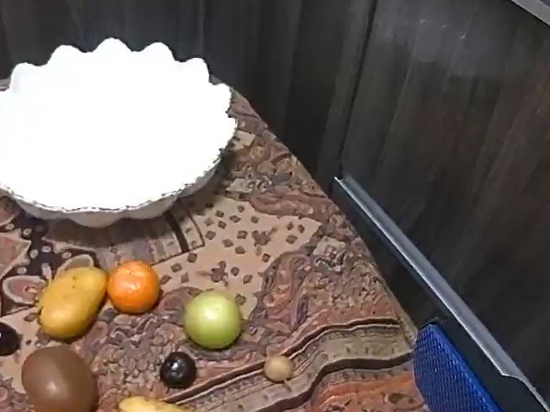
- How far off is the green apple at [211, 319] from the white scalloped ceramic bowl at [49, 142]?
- roughly 306 millimeters
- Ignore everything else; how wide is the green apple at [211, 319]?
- roughly 49 millimeters
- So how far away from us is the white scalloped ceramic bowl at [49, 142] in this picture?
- roughly 599 millimeters
